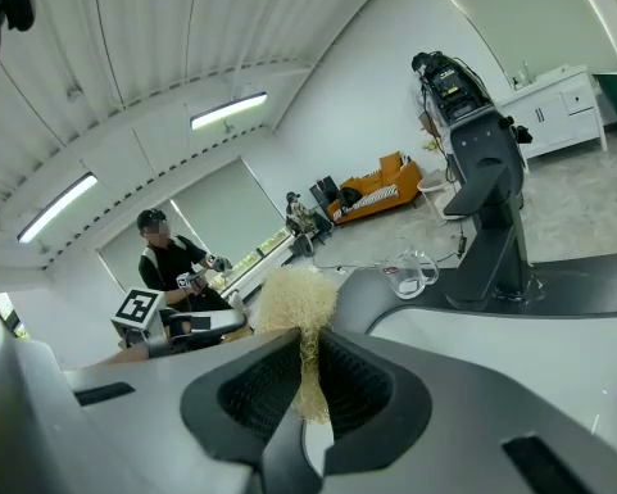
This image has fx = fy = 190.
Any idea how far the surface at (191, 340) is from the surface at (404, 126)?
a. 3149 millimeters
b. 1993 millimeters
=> a
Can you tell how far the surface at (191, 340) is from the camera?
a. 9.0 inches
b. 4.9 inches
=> a
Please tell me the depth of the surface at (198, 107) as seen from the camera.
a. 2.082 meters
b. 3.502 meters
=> a
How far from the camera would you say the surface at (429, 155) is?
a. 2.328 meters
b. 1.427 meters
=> a
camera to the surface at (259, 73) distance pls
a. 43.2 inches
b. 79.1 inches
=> b
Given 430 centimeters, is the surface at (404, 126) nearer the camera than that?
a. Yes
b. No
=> a
